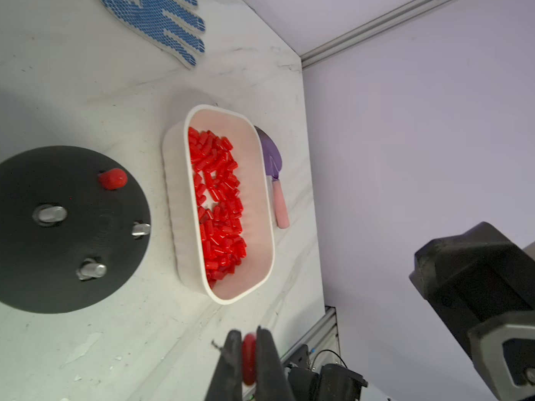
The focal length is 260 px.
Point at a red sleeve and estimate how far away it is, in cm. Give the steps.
Pixel: (113, 178)
Edge pixels: (101, 184), (126, 174)
Span in the image = √((126 - 101)² + (184 - 174)²) = 27 px
Real span ≈ 1.8 cm
Distance from the camera = focal length · real span / span in the image = 260 · 1.8 / 27 = 17.3 cm
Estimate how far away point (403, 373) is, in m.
0.69
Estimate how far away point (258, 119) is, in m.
0.55
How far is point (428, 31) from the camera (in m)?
0.63
